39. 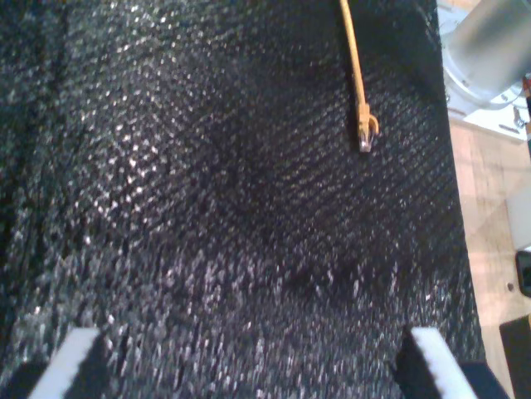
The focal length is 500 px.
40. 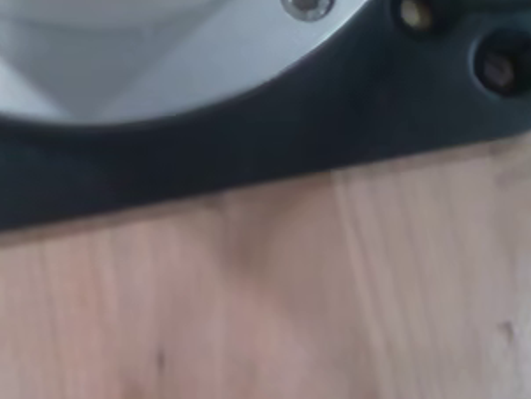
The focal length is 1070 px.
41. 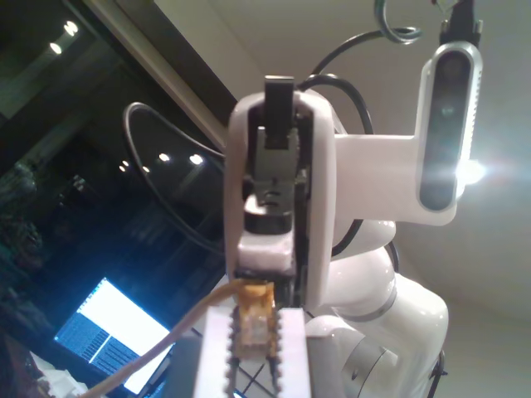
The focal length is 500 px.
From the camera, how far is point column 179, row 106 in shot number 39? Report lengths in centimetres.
around 35.9 cm
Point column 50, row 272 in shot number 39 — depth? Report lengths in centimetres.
around 27.6 cm
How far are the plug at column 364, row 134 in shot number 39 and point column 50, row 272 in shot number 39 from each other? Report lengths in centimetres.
around 25.1 cm
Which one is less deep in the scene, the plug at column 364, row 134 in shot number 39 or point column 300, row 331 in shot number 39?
point column 300, row 331 in shot number 39
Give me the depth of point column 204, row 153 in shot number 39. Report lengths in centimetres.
around 34.5 cm
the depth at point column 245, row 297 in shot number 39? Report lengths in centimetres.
around 30.2 cm
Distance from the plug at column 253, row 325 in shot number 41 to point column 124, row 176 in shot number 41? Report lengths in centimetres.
around 320.6 cm
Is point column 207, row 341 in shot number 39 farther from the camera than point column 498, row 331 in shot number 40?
yes
